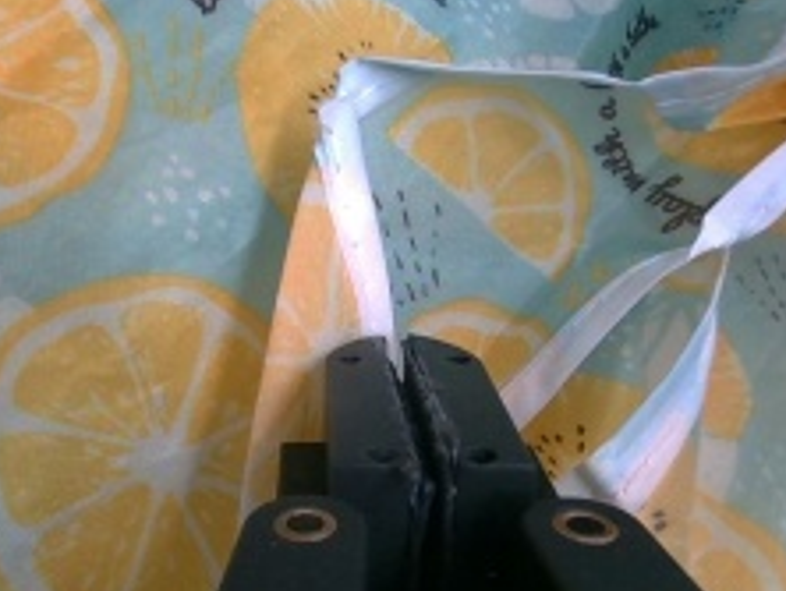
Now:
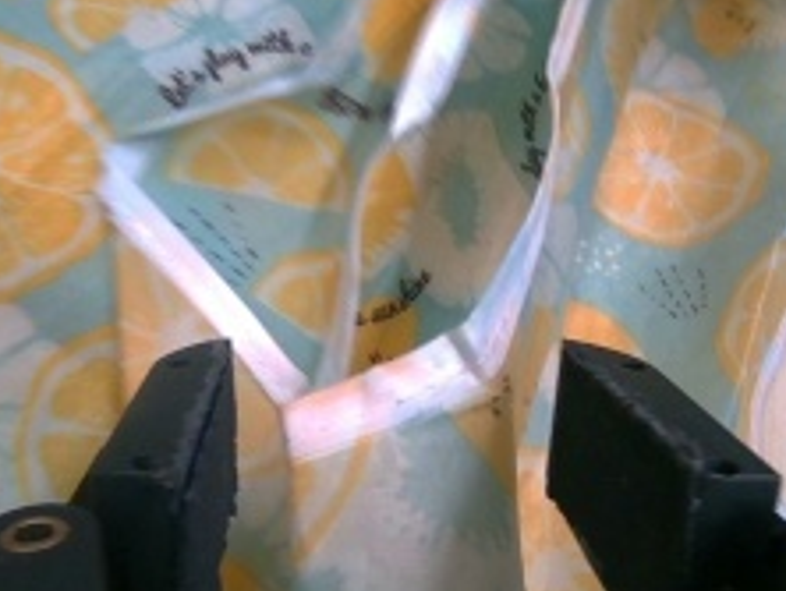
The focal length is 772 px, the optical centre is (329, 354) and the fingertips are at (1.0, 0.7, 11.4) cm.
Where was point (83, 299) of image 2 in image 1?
[69, 245]
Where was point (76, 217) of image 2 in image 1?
[65, 141]
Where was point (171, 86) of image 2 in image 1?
out of view
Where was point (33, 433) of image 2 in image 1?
out of view
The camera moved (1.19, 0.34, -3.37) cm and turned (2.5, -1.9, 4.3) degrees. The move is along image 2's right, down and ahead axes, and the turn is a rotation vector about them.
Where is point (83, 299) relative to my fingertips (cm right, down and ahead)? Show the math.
In image 1: (69, 245)
Lens distortion: small
Corrected for the turn = (69, 245) rotated by (-2.5, 1.9, -4.3) degrees = (92, 299)
Disparity in x = 92 - 83 = 9 px, too small to triangulate
Depth by eye ≈ 13.8 cm
Right of the camera = (x - centre x) · depth / focal length = (83 - 329) · 13.8 / 772 = -4.4 cm
Down from the camera = (y - centre y) · depth / focal length = (299 - 354) · 13.8 / 772 = -1.0 cm
From the fingertips = (right, down, depth) - fingertips = (-4.4, -1.0, 13.8) - (1.0, 0.7, 11.4) = (-5.4, -1.7, 2.4) cm
Between the fingers? no
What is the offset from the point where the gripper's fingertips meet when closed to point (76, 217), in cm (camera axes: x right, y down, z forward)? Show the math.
In image 1: (65, 141)
Lens distortion: small
Corrected for the turn = (65, 141) rotated by (-2.5, 1.9, -4.3) degrees = (82, 198)
Disparity in y = 198 - 217 = -19 px
Pixels from centre = 198 - 354 = -156 px
Depth = (focal length · move down - pixels from centre · move ahead) / disparity = (772 · 0.34 - (-156) · (-3.37)) / (-19) = (262.48 - 525.72) / (-19) = -263.24 / (-19) = 13.9 cm
Right of the camera = (x - centre x) · depth / focal length = (76 - 329) · 13.9 / 772 = -4.6 cm
Down from the camera = (y - centre y) · depth / focal length = (217 - 354) · 13.9 / 772 = -2.5 cm
From the fingertips = (right, down, depth) - fingertips = (-4.6, -2.5, 13.9) - (1.0, 0.7, 11.4) = (-5.6, -3.2, 2.5) cm
Between the fingers? no
